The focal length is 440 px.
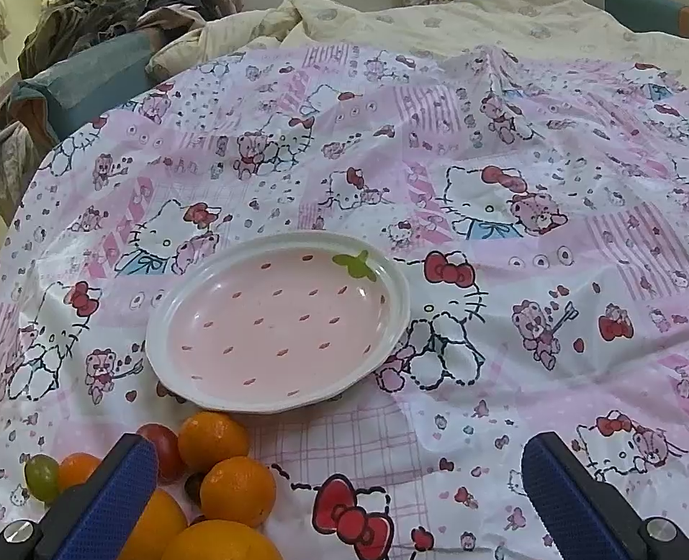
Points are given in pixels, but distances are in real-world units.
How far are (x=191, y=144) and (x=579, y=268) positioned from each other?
462 millimetres

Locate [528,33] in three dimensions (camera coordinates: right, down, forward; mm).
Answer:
(485, -664, 979)

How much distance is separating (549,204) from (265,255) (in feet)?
0.883

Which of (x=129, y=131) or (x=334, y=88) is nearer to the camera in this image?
(x=129, y=131)

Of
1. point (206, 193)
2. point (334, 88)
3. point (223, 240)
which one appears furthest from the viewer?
point (334, 88)

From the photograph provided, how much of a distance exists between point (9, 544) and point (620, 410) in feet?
1.010

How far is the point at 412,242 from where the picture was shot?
38.8 cm

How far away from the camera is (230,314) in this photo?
14.11 inches

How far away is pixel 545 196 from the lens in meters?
0.397

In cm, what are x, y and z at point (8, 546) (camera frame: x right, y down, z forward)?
(-6.2, 4.8, 5.3)

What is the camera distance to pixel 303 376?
0.297 metres

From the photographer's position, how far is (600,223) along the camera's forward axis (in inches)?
13.90

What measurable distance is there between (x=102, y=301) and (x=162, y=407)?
0.136 m

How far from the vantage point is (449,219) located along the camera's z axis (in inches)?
16.17

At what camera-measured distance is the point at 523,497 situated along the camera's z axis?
202 mm

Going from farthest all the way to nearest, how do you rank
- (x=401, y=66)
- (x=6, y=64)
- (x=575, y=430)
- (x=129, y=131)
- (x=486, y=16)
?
(x=6, y=64), (x=486, y=16), (x=401, y=66), (x=129, y=131), (x=575, y=430)

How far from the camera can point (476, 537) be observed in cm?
18.9

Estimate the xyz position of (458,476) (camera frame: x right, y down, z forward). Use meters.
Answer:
(0.064, 0.107, 0.222)

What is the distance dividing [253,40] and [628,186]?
0.837 metres

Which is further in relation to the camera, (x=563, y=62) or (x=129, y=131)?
(x=563, y=62)

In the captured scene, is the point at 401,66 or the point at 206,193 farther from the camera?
the point at 401,66

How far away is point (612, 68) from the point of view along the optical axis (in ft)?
2.299

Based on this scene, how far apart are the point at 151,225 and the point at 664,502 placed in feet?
1.668
